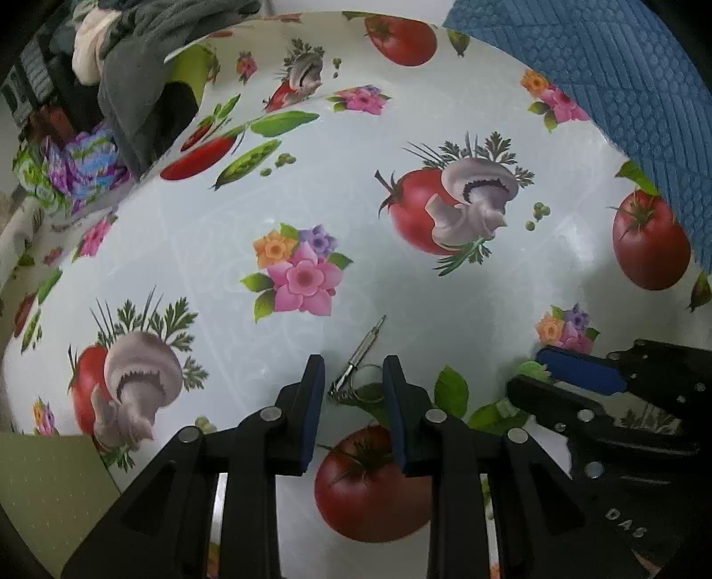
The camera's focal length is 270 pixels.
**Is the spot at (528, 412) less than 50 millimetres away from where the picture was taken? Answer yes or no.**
No.

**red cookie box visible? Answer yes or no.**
No.

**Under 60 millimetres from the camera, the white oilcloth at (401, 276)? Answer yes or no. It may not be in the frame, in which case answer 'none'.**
No.

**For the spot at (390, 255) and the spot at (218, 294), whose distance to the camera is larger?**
The spot at (390, 255).

